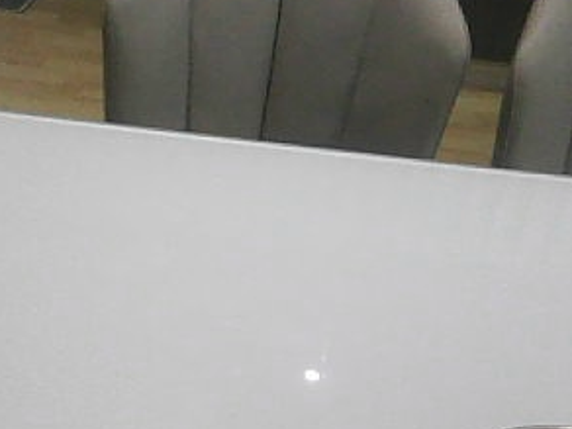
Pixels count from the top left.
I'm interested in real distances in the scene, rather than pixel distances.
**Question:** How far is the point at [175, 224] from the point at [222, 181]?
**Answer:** Approximately 90 mm.

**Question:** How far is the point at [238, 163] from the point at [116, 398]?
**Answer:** Approximately 348 mm.

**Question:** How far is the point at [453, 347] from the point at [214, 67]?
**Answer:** Approximately 779 mm.

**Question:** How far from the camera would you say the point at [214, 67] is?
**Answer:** I'd say 1337 mm.

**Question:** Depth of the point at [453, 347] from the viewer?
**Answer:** Somewhere near 647 mm.

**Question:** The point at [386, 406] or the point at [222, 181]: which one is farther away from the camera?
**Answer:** That would be the point at [222, 181].

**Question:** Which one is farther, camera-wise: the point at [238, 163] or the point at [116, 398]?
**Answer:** The point at [238, 163] sits farther back.

